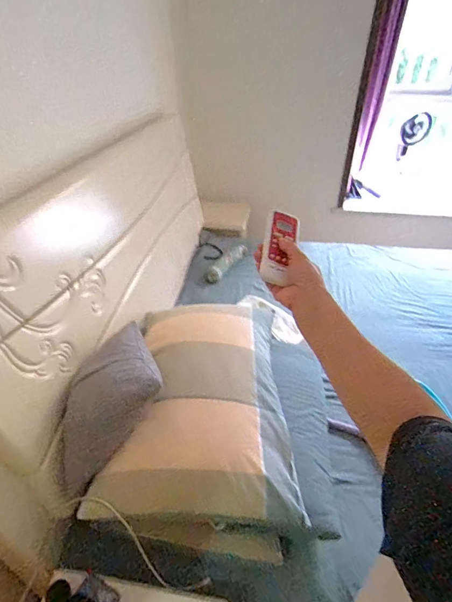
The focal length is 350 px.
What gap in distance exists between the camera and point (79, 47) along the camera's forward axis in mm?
1683

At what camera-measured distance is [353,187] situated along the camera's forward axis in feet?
8.385

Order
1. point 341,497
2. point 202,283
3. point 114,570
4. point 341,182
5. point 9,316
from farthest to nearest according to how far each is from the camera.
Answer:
point 341,182 > point 202,283 > point 341,497 > point 114,570 > point 9,316

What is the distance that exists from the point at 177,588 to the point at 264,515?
24.4 centimetres

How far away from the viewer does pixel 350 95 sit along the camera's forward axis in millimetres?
1983

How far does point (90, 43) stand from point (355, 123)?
1.469m

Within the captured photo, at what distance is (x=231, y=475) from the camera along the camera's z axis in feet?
2.274

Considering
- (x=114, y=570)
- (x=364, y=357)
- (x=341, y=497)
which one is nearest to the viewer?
(x=364, y=357)

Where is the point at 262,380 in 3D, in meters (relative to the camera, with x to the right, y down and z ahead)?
(0.096, 0.208, 0.906)

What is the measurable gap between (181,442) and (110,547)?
0.262 metres

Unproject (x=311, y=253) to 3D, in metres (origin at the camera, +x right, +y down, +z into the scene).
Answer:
(0.482, -0.265, 1.958)

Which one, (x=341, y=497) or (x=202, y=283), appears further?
(x=202, y=283)

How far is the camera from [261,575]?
764 millimetres

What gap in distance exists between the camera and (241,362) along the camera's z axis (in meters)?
0.914

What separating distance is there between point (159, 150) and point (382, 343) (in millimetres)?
1434

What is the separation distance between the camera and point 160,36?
5.568 ft

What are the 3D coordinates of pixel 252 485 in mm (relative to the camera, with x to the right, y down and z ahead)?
(52, 363, 687)

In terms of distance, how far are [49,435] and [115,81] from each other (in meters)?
1.751

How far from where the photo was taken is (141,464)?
29.37 inches

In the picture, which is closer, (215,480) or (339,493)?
(215,480)

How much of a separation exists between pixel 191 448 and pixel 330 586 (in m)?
0.441

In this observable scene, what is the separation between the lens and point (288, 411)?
94.3 cm
